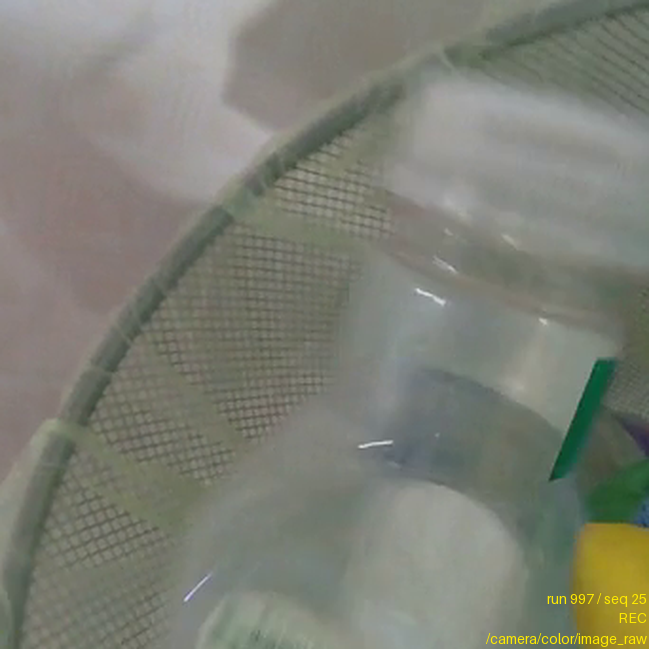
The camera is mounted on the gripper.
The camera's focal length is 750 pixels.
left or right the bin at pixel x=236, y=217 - left
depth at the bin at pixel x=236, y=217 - 23.0 cm
